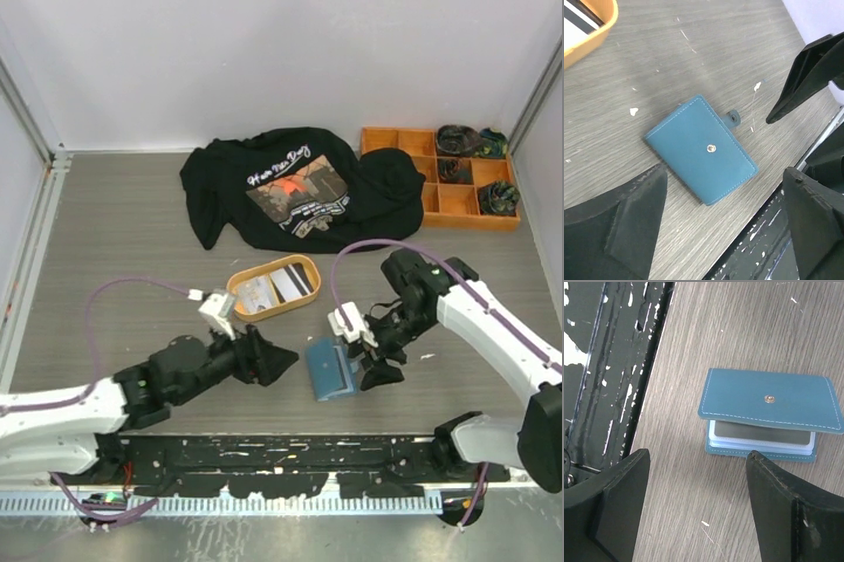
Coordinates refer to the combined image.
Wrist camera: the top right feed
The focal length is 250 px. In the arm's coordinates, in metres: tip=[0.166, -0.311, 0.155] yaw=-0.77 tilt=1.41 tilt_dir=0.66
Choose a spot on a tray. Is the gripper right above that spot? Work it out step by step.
Tray: at (568, 55)
Where the gripper would land: (635, 211)
Error right in the picture ≈ -0.094 m
Error up in the picture ≈ 0.111 m
Picture right, in the arm's axes = (cos(yaw), sin(yaw)) = (cos(-0.77), sin(-0.77)) = (0.718, -0.696)
Picture up, in the arm's axes = (-sin(yaw), cos(yaw)) = (0.696, 0.718)
Move = error right × picture right + error up × picture up = -0.094 × (0.718, -0.696) + 0.111 × (0.696, 0.718) = (0.010, 0.145) m
Target = tip + move = (0.166, -0.311) + (0.010, 0.145) = (0.176, -0.166) m
Length of the move = √(0.010² + 0.145²) = 0.145 m
Lined up (within 0.02 m)? 0.145 ≥ 0.02, so no
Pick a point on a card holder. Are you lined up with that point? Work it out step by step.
Card holder: at (702, 149)
Where the gripper would land: (635, 211)
Error right in the picture ≈ 0.038 m
Error up in the picture ≈ 0.058 m
Picture right, in the arm's axes = (cos(yaw), sin(yaw)) = (cos(-0.77), sin(-0.77)) = (0.718, -0.696)
Picture up, in the arm's axes = (-sin(yaw), cos(yaw)) = (0.696, 0.718)
Move = error right × picture right + error up × picture up = 0.038 × (0.718, -0.696) + 0.058 × (0.696, 0.718) = (0.068, 0.015) m
Target = tip + move = (0.166, -0.311) + (0.068, 0.015) = (0.234, -0.296) m
Length of the move = √(0.068² + 0.015²) = 0.070 m
Lined up (within 0.02 m)? 0.070 ≥ 0.02, so no
